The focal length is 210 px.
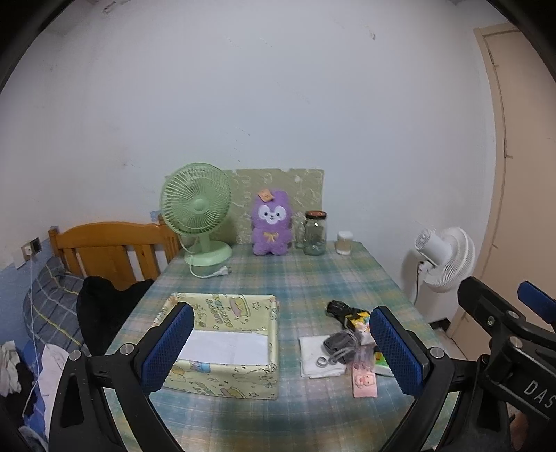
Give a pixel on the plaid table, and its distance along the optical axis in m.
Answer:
(312,278), 0.596 m

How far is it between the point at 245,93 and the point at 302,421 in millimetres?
881

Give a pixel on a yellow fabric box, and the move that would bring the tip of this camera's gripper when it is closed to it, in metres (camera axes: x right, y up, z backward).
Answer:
[226,379], offset (-0.071, -0.143, -0.103)

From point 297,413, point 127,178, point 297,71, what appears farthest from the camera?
point 127,178

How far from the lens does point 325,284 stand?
0.563m

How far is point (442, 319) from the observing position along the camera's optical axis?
3.699 ft

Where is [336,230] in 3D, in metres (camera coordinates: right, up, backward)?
(0.220, 0.050, -0.826)

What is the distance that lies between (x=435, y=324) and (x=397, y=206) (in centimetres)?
101.5

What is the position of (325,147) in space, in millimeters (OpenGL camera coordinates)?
(163, 342, -701)

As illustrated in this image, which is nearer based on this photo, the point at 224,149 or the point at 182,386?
the point at 182,386

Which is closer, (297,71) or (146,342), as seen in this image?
(146,342)

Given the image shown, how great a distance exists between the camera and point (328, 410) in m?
0.243

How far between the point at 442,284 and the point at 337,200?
1.779 ft

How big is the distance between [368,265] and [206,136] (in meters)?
0.708

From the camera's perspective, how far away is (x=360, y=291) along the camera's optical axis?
1.726 feet

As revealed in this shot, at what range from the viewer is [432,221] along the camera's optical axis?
828mm

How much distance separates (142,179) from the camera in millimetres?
694

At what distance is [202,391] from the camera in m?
0.252

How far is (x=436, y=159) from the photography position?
0.713 meters
